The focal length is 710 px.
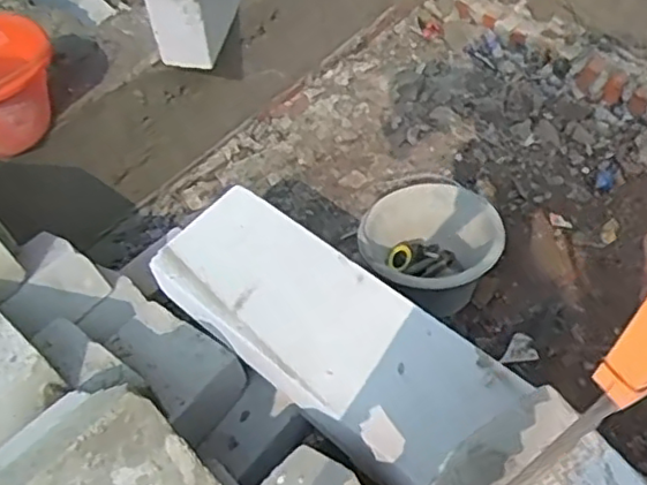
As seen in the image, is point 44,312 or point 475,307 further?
point 475,307

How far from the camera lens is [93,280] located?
3.677ft

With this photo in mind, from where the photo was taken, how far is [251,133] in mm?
1617

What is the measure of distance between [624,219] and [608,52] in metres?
0.492

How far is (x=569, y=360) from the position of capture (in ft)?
4.106

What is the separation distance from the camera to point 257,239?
107.4 centimetres

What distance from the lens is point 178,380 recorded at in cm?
105.3

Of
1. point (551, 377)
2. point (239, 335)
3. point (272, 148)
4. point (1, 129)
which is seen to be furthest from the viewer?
point (272, 148)

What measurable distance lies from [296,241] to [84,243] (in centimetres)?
55.4

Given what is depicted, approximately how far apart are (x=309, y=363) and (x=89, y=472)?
1.060ft

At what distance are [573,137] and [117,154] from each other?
3.298ft

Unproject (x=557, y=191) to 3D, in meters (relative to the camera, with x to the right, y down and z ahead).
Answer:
(0.506, -0.110, 1.514)

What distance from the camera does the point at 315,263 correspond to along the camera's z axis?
105.1 cm

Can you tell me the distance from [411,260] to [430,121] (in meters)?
0.505

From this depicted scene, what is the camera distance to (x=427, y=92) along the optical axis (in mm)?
1749

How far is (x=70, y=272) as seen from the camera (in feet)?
3.609

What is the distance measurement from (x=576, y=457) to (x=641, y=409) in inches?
32.18

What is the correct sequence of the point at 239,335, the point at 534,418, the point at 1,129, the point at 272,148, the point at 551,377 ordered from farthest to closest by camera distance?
1. the point at 272,148
2. the point at 551,377
3. the point at 1,129
4. the point at 239,335
5. the point at 534,418

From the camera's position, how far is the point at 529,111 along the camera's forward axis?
169.5 centimetres

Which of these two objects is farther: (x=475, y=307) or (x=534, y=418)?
(x=475, y=307)

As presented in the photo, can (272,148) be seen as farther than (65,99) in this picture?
Yes

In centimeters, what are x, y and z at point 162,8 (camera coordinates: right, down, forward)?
(-26.8, -39.0, 119.4)

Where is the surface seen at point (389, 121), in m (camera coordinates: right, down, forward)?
(0.158, -0.290, 1.694)
